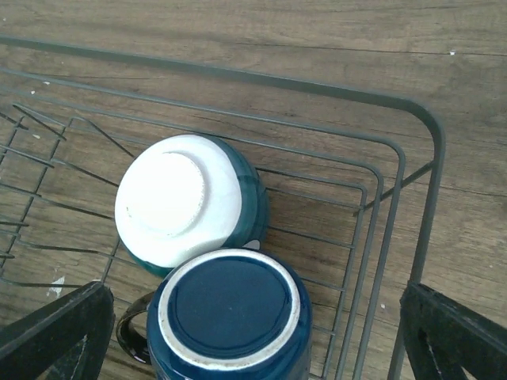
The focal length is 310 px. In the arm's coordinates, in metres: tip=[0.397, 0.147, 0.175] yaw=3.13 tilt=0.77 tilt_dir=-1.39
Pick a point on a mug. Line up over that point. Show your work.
Mug: at (230, 314)
Going straight down, the gripper lands at: (279, 297)
Gap right in the image: about -0.022 m
Gap up in the image: about -0.008 m
Image right, in the arm's axes = (cos(yaw), sin(yaw)) = (cos(3.13), sin(3.13)) = (-1.000, 0.012)
Image up, in the arm's axes = (-sin(yaw), cos(yaw)) = (-0.012, -1.000)
Move = gap right * image right + gap up * image up = -0.022 * (-1.000, 0.012) + (-0.008) * (-0.012, -1.000) = (0.022, 0.008) m
Target = tip + move = (0.397, 0.147) + (0.022, 0.008) = (0.419, 0.155) m
Distance to move = sqrt(0.022^2 + 0.008^2) = 0.023 m
Already lined up (within 0.02 m)? 0.023 >= 0.02, so no
